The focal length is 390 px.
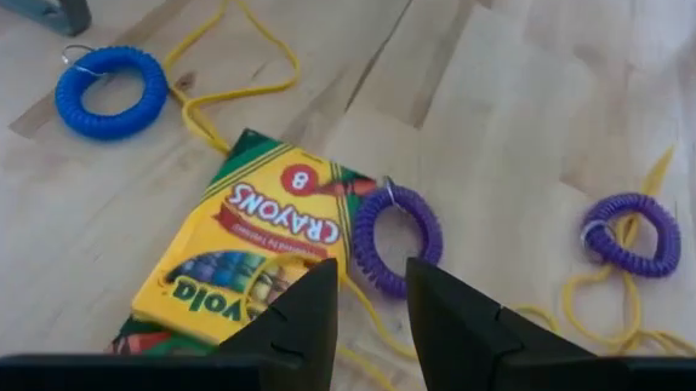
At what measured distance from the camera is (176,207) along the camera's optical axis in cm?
17.4

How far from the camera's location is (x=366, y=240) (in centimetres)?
16.9

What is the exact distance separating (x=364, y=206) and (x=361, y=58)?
0.390 feet

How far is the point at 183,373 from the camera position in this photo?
3.4cm

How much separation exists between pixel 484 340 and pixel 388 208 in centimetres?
13.6

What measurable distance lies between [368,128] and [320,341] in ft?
0.560

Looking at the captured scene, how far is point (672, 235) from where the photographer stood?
0.708ft

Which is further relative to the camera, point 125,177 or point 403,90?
point 403,90

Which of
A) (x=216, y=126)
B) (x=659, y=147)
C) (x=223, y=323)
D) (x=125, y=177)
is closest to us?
(x=223, y=323)

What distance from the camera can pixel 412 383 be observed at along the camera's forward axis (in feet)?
0.525

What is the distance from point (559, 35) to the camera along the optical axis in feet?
1.043

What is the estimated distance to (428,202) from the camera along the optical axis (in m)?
0.207

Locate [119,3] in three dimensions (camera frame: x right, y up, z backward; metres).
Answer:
(-0.135, 0.114, -0.229)

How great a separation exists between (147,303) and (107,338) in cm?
2.1

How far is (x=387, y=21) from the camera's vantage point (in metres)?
0.278

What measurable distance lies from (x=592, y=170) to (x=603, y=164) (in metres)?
0.012

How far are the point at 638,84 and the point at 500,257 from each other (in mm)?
218

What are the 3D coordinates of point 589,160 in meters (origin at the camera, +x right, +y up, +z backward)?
(0.154, 0.022, -0.252)

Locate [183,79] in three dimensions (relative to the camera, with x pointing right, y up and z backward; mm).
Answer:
(-89, 63, -212)

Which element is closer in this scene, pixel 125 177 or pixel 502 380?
pixel 502 380

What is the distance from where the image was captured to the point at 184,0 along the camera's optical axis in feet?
0.795

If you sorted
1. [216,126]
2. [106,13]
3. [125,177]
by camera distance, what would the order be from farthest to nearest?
[106,13], [216,126], [125,177]

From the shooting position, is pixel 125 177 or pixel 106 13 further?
pixel 106 13
